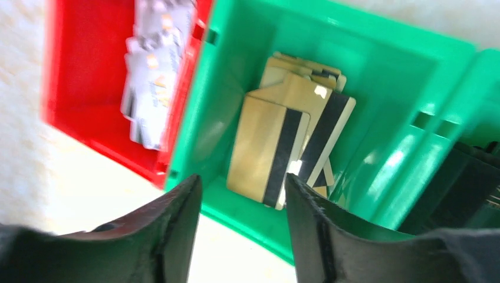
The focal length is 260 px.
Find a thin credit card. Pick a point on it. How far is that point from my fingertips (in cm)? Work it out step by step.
Where the fingertips would meet: pixel (243, 178), depth: about 14.9 cm
Thin credit card: pixel (273, 124), depth: about 19.9 cm
Forward = object depth - fingertip depth = 19.9 - 14.9 = 5.0 cm
Right of the fingertips: about 2.2 cm
Down from the fingertips: about -3.5 cm
Straight-line distance = sqrt(forward^2 + right^2 + down^2) = sqrt(5.0^2 + 2.2^2 + (-3.5)^2) = 6.5 cm
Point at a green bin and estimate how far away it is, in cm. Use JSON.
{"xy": [410, 69], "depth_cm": 12.5}
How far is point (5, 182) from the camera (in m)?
0.380
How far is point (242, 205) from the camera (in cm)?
21.8
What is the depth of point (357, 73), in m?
0.180
